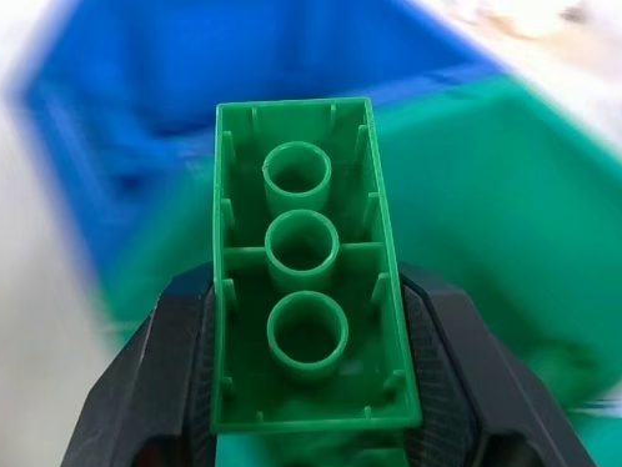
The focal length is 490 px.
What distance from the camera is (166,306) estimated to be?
68mm

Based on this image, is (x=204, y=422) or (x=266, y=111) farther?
(x=266, y=111)

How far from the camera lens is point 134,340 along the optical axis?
2.51 inches

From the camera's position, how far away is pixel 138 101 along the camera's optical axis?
0.236 metres

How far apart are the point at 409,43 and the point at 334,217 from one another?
0.637ft

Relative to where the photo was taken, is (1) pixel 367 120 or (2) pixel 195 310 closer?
(2) pixel 195 310

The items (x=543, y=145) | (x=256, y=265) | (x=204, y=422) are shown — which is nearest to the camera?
(x=204, y=422)

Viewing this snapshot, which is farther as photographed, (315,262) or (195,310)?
(315,262)

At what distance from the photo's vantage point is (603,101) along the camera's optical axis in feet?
1.172

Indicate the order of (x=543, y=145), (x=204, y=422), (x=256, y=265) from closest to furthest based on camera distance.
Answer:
(x=204, y=422), (x=256, y=265), (x=543, y=145)

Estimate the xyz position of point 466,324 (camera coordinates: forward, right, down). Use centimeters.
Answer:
(6.8, 2.1, 1.2)

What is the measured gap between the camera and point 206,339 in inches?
2.57

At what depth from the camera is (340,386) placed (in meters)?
0.076

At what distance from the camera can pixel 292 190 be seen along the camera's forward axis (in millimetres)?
96

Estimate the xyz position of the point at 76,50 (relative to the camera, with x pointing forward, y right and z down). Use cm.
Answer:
(20.7, -10.1, -7.9)

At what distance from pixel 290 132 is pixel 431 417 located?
0.056m

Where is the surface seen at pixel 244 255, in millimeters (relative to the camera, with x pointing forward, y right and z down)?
(79, -11, 4)

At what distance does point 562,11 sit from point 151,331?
18.00 inches

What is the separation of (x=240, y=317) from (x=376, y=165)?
0.035m

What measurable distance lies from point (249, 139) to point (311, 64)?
203 mm

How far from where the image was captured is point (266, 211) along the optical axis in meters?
0.093

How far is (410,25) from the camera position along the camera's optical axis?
0.826 ft
